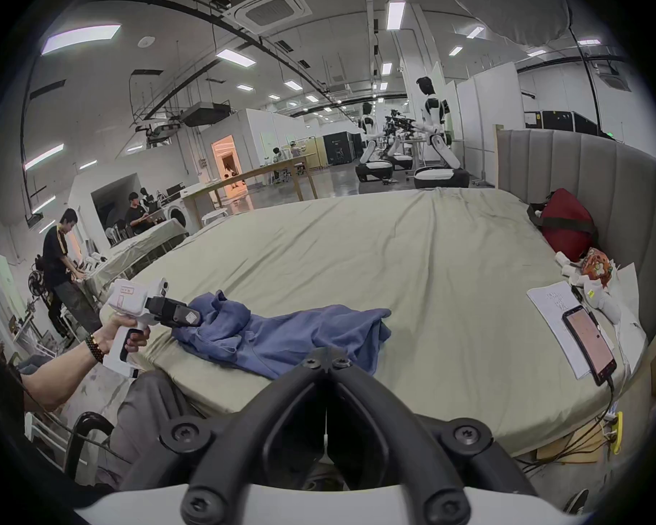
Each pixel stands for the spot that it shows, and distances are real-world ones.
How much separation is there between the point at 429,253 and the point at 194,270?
0.803 meters

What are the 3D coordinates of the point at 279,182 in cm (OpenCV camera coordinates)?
(-173.0, -286.2, 685.0)

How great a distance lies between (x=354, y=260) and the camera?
51.9cm

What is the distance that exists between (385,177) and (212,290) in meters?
3.713

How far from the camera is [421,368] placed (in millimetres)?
243

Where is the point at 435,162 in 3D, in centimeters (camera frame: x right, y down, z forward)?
(271.9, -251.9, 431.4)

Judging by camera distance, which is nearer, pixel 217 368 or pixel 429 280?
pixel 217 368

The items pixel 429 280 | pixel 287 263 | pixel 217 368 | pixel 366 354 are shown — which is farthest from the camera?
pixel 287 263

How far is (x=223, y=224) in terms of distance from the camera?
1.254 meters

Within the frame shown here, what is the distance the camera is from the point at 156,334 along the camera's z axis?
391 mm

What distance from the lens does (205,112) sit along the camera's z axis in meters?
4.740

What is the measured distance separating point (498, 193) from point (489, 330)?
0.918m

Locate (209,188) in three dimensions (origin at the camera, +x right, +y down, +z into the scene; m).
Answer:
(-1.445, -0.906, 2.140)

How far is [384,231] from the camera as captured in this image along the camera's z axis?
63.5 cm

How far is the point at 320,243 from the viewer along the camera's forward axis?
2.112ft

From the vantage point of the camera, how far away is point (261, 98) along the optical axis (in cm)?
639.3

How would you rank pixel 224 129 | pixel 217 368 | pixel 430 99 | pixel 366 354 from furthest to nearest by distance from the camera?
pixel 224 129, pixel 430 99, pixel 217 368, pixel 366 354

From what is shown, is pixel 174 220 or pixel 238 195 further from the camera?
pixel 238 195

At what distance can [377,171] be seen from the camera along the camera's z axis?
3.478 metres

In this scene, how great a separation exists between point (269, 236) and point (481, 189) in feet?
3.659

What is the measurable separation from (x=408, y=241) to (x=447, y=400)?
43.2 cm

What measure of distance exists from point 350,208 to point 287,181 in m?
6.493

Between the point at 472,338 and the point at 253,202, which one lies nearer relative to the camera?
the point at 472,338
